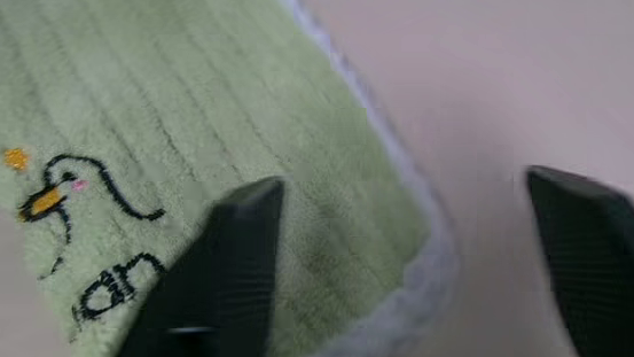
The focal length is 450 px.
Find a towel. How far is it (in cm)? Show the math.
Location: (172, 77)
Endpoints: (21, 227), (336, 52)
Apparent span = sqrt((336 - 21)^2 + (227 - 52)^2) = 360 px
Actual span: about 11.2 cm
Depth = focal length * actual span / apparent span = 450 * 11.2 / 360 = 14.0 cm
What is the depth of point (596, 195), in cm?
7.6
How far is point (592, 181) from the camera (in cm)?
8.4
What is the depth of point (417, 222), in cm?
13.8
